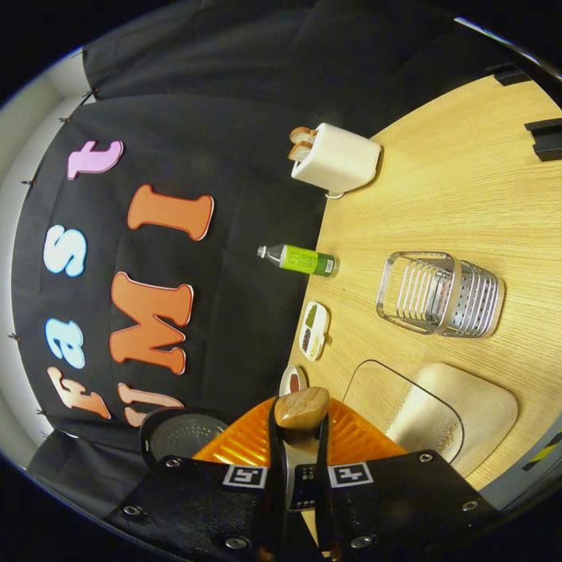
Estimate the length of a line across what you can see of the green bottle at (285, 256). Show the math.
Physical span ≈ 19.1 cm
Edges: (258, 250), (334, 268)
Apparent span = √((334 − 258)² + (268 − 250)²) = 78 px
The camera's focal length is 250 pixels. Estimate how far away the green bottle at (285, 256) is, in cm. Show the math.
Distance = focal length × physical span / apparent span = 250 × 19.1 / 78 = 61.2 cm
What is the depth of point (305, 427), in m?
0.104
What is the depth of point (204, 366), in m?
0.831
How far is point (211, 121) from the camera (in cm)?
67.7
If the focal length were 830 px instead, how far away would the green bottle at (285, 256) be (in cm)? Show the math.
Distance = focal length × physical span / apparent span = 830 × 19.1 / 78 = 203.2 cm
